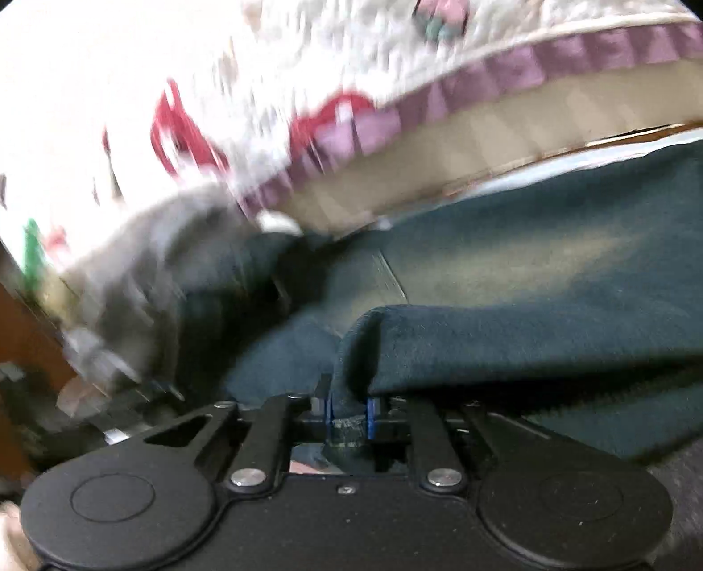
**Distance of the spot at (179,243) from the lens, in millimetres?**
Approximately 351 millimetres.

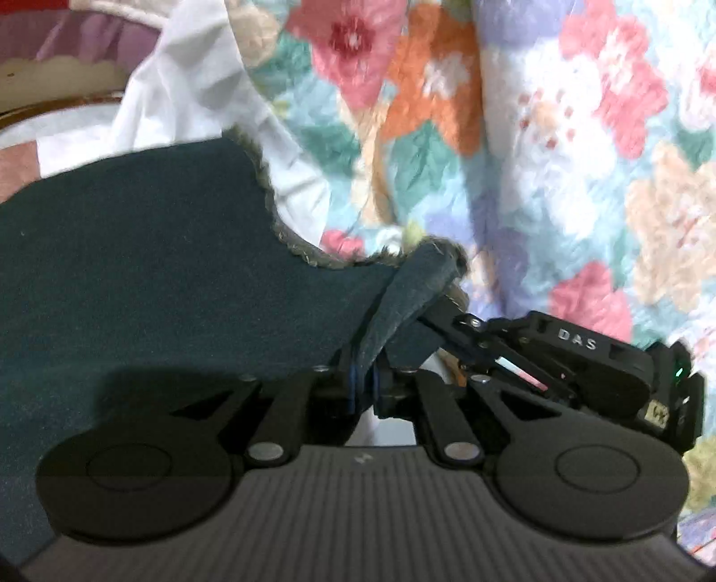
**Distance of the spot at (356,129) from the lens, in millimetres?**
Approximately 293 millimetres.

